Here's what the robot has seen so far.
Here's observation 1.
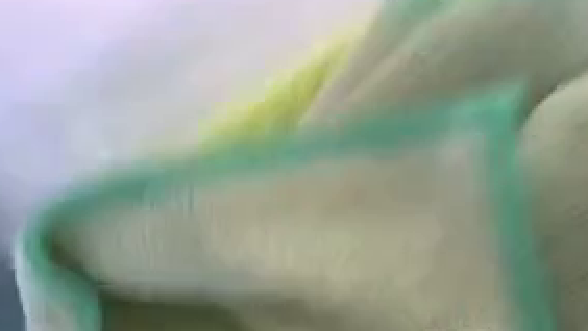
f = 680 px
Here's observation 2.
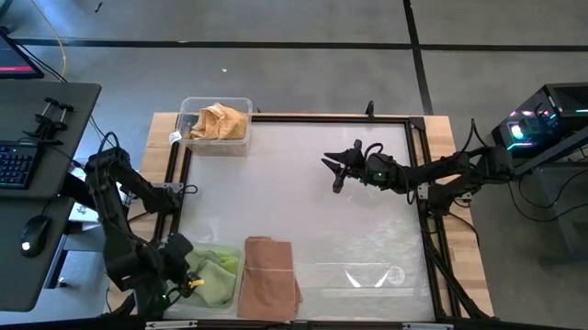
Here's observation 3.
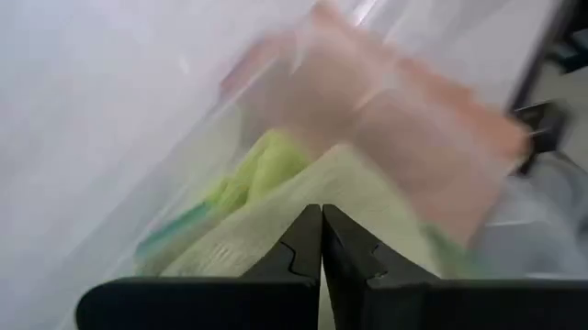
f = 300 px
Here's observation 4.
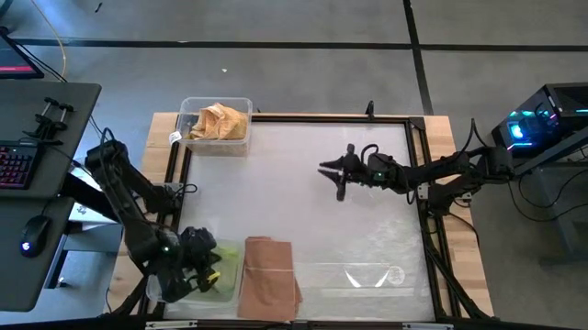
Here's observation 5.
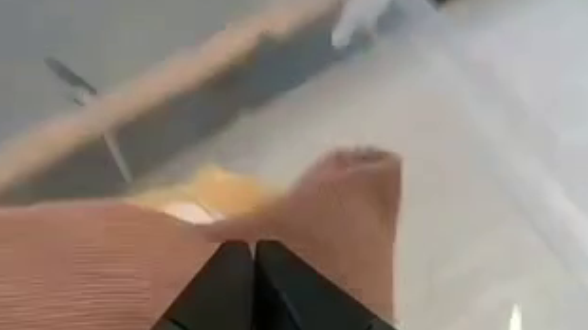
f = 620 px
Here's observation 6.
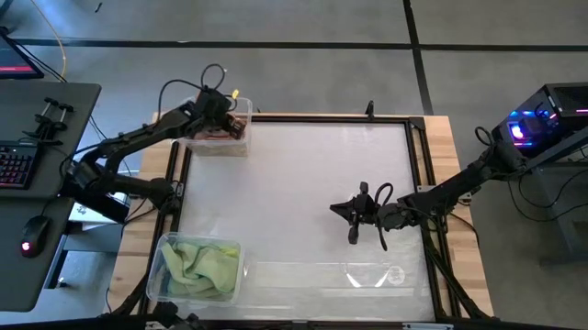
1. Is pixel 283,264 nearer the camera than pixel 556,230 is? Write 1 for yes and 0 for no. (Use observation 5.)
1
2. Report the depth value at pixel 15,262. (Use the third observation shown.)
19.5 centimetres
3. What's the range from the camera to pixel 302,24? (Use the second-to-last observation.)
28.1 centimetres
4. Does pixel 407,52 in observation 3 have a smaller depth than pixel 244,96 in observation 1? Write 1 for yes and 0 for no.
0
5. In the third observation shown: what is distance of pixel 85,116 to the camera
22.1 centimetres
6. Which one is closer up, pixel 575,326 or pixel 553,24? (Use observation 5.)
pixel 575,326
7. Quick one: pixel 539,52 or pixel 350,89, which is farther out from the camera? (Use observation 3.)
pixel 539,52
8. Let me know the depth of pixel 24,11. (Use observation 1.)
25.1 centimetres
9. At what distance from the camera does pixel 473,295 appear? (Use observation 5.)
25.9 centimetres
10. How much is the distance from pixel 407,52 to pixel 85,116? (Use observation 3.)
30.4 centimetres
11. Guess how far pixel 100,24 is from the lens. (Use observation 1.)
25.1 centimetres
